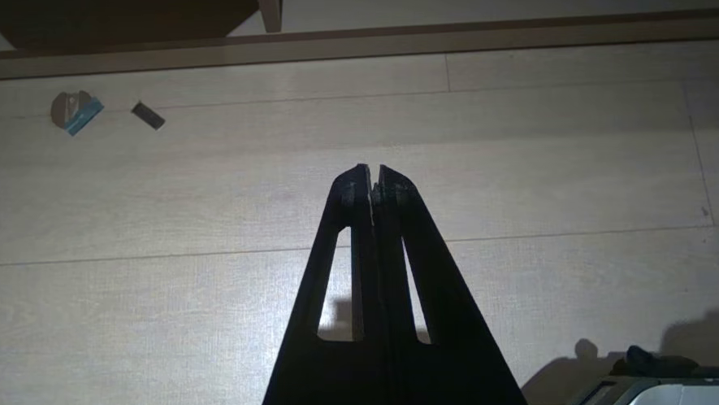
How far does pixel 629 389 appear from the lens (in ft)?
1.30

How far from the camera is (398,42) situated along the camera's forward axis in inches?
26.73

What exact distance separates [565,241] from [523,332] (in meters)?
0.12

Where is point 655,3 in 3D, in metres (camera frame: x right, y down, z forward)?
(0.353, -0.238, 0.658)

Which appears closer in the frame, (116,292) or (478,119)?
(116,292)

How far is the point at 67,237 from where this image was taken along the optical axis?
644 millimetres

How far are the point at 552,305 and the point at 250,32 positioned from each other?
48.9 cm

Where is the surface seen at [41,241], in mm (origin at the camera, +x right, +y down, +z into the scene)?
(-400, 49, 642)

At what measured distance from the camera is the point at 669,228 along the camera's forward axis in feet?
2.22

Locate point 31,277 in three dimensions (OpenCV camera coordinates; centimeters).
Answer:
(-40.8, 9.3, 63.2)

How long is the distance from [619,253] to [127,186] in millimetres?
618

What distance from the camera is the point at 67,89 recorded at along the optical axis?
0.69 metres

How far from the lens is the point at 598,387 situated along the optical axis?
44.5 centimetres

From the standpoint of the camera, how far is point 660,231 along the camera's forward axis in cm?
67.6

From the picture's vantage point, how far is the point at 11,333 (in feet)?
2.02

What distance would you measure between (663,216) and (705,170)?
0.09 m

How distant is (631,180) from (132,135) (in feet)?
2.10

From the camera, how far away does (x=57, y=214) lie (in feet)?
2.13

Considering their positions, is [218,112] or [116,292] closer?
[116,292]

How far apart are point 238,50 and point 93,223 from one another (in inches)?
11.22

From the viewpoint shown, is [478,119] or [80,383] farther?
[478,119]
